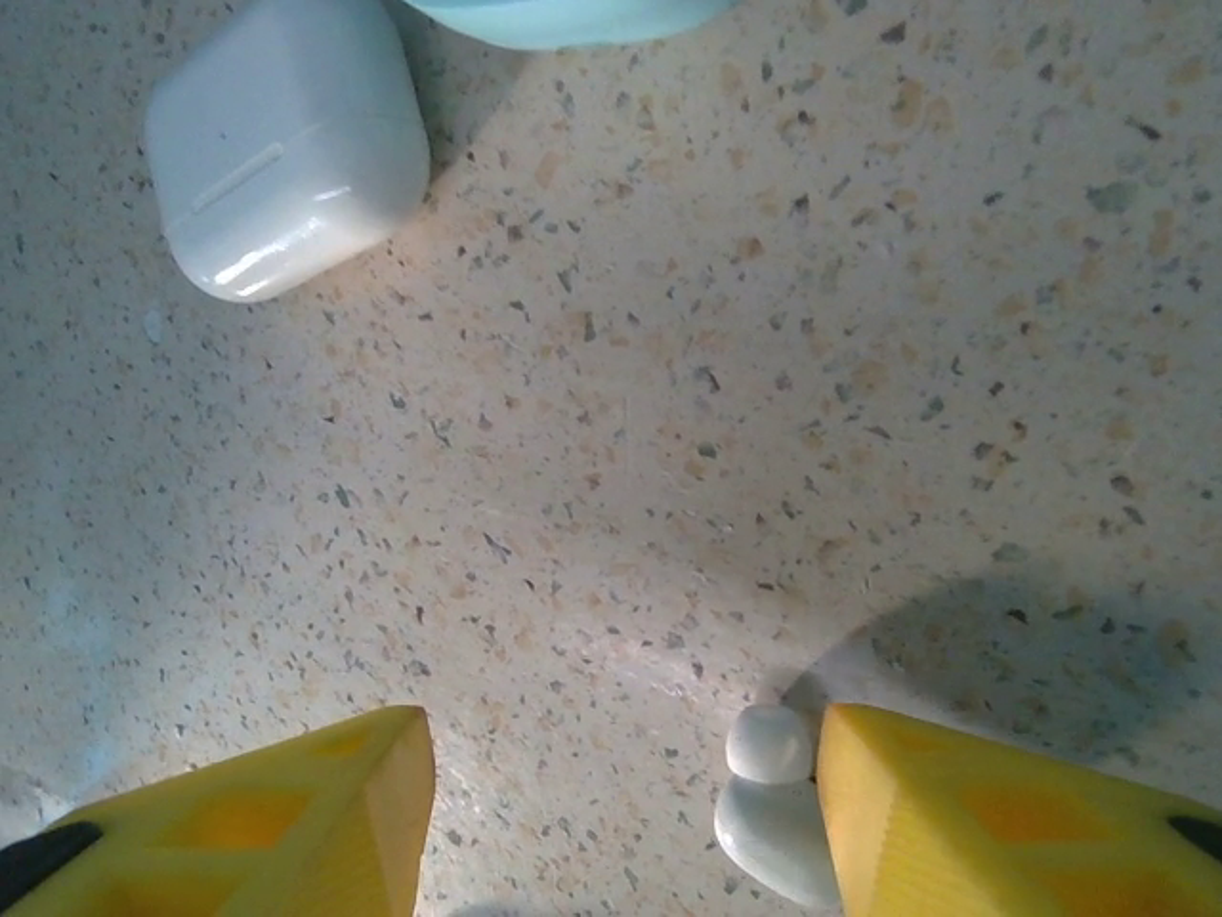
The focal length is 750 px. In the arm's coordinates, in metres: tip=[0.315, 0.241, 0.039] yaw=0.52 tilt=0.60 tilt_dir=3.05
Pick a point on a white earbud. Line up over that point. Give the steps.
White earbud: at (770, 803)
Where the gripper would land: (712, 663)
Error right in the image ~ 0.014 m
Error up in the image ~ -0.015 m
Image right, in the arm's axes = (cos(yaw), sin(yaw)) = (cos(0.52), sin(0.52)) = (0.868, 0.497)
Image up, in the arm's axes = (-sin(yaw), cos(yaw)) = (-0.497, 0.868)
Move = error right * image right + error up * image up = 0.014 * (0.868, 0.497) + (-0.015) * (-0.497, 0.868) = (0.020, -0.006) m
Goal = tip + move = (0.315, 0.241) + (0.020, -0.006) = (0.335, 0.235) m
Length of the move = sqrt(0.020**2 + (-0.006)**2) = 0.021 m
Lined up before the move (within 0.02 m)? 0.021 >= 0.02, so no
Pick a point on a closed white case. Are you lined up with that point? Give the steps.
Closed white case: at (287, 144)
Where the gripper would land: (712, 663)
Error right in the image ~ -0.061 m
Error up in the image ~ 0.082 m
Image right, in the arm's axes = (cos(yaw), sin(yaw)) = (cos(0.52), sin(0.52)) = (0.868, 0.497)
Image up, in the arm's axes = (-sin(yaw), cos(yaw)) = (-0.497, 0.868)
Move = error right * image right + error up * image up = -0.061 * (0.868, 0.497) + 0.082 * (-0.497, 0.868) = (-0.094, 0.041) m
Goal = tip + move = (0.315, 0.241) + (-0.094, 0.041) = (0.221, 0.282) m
Length of the move = sqrt((-0.094)**2 + 0.041**2) = 0.103 m
Lined up (within 0.02 m)? 0.103 >= 0.02, so no
